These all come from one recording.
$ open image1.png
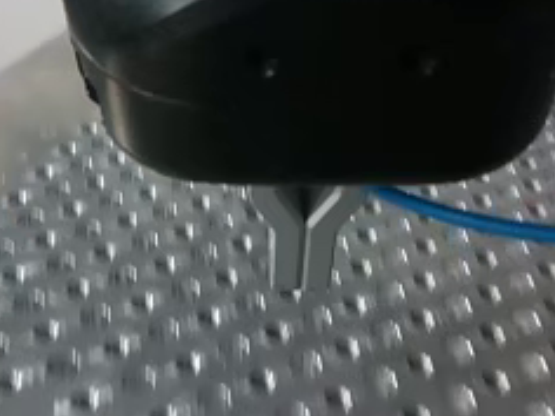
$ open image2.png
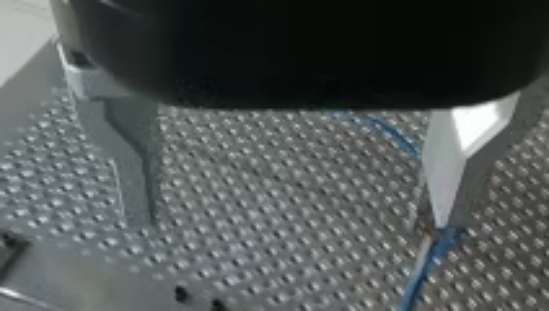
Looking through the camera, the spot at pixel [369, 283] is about 592 millimeters away.
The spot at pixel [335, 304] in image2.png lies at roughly 576 millimeters from the camera.
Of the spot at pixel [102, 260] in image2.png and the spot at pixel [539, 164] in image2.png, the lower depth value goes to the spot at pixel [102, 260] in image2.png.
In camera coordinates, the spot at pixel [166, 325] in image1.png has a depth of 198 millimeters.
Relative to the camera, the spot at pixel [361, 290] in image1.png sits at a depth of 222 millimeters.
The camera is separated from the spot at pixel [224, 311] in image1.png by 206 millimeters.
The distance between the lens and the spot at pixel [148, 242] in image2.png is 604 millimeters.
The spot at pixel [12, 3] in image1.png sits 1372 millimeters from the camera.
